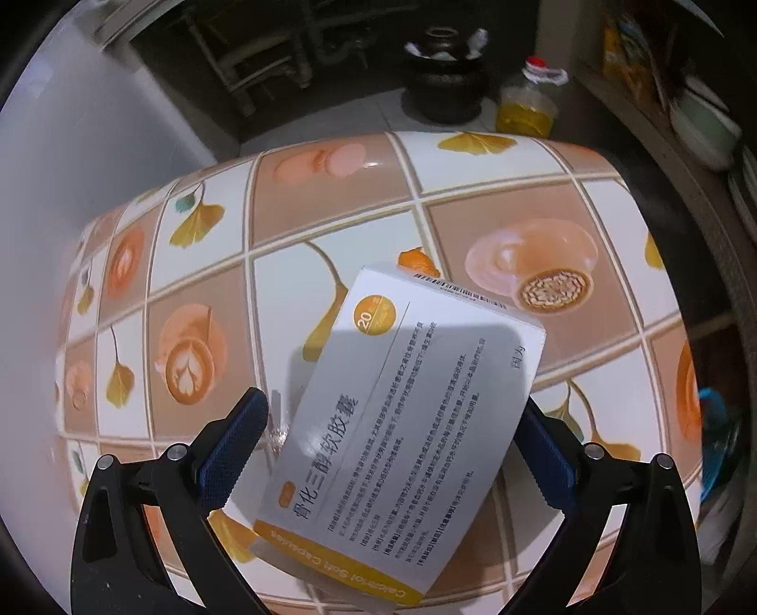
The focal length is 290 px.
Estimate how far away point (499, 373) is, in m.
0.081
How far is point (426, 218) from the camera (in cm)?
13.5
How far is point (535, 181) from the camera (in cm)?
13.3
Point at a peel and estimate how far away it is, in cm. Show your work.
Position in the image: (417, 260)
Edges: (399, 254), (435, 265)
Apparent span = √((435 - 399)² + (265 - 254)²) = 38 px
True span ≈ 1.7 cm
Distance = focal length · true span / apparent span = 290 · 1.7 / 38 = 13.0 cm
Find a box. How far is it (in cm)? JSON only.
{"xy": [402, 417], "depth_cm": 8.2}
